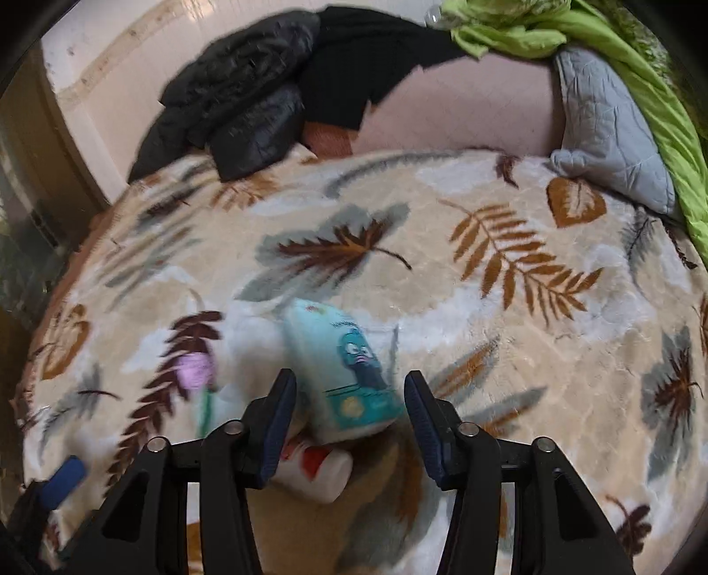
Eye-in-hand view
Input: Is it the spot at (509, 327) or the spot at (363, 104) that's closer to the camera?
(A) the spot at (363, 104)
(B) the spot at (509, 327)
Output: (B) the spot at (509, 327)
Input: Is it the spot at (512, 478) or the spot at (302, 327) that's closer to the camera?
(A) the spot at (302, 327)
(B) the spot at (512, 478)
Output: (B) the spot at (512, 478)
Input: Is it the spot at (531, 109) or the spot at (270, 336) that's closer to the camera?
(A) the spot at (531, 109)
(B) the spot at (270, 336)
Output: (B) the spot at (270, 336)
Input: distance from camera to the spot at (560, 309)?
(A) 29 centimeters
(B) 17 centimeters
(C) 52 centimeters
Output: (B) 17 centimeters
